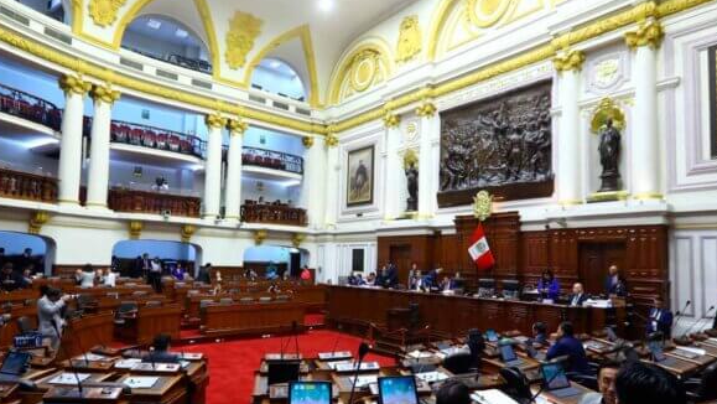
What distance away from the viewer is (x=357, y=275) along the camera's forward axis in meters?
13.7

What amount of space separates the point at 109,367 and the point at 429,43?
12885 mm

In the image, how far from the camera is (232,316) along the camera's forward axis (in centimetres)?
911

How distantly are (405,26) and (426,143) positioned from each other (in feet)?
14.2

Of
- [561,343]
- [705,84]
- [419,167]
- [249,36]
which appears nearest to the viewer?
[561,343]

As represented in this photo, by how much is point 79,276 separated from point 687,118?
1368 centimetres

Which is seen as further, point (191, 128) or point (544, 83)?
point (191, 128)

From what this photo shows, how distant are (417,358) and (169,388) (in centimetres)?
242

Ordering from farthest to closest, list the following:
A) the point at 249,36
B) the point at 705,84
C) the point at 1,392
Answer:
the point at 249,36, the point at 705,84, the point at 1,392

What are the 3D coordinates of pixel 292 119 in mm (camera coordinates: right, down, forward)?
(-2633, -3256, 18023)

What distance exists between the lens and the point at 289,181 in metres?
20.6

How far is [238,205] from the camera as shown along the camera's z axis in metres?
16.6

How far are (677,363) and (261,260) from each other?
18.8 meters

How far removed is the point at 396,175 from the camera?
14.7 meters

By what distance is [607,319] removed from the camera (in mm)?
7199

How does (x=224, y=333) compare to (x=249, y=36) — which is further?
(x=249, y=36)

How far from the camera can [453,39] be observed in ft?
45.3

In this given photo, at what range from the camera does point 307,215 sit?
1816cm

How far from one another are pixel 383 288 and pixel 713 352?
6911 mm

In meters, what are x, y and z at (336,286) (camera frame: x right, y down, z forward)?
(-0.59, 2.24, 11.49)

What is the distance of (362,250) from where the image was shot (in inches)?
633

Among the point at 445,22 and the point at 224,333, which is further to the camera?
the point at 445,22

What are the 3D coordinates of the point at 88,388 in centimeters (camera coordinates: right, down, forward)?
(-185, 128, 296)
